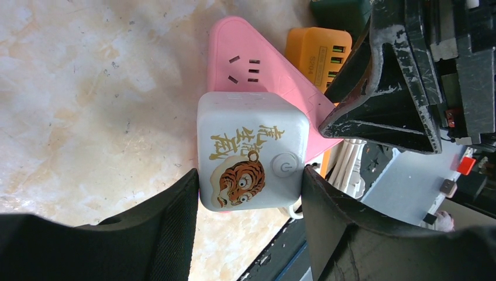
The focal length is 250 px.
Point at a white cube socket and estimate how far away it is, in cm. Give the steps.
Location: (252, 127)
Edges: (198, 151), (305, 151)
Span in pixels = 305 − 198 = 107 px
Real span ≈ 5.4 cm
Depth = focal length × real span ÷ span in pixels = 250 × 5.4 ÷ 107 = 12.6 cm
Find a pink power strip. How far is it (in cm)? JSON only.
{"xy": [248, 67], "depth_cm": 17.3}
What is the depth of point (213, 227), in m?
0.255
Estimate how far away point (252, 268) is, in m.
0.317
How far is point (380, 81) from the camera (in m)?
0.119
